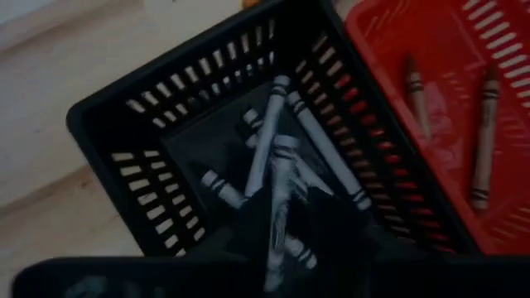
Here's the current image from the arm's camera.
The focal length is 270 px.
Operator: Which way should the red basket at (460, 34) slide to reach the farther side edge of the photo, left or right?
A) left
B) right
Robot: A)
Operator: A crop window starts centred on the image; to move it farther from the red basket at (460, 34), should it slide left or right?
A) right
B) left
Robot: B)
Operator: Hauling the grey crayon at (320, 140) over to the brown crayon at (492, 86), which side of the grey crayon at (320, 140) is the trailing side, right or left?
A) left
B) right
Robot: A)
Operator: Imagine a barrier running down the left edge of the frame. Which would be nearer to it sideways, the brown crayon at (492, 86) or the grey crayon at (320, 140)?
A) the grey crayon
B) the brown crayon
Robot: A)
